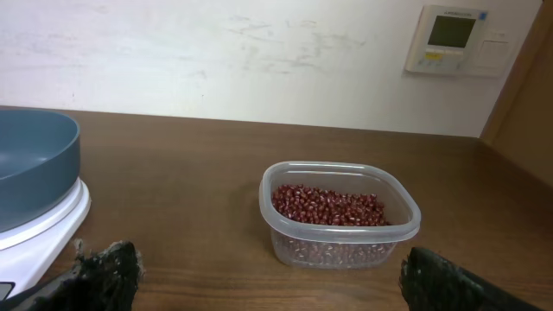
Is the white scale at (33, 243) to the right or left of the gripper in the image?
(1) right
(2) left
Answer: 2
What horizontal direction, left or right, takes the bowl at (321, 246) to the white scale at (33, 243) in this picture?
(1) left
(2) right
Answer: 1
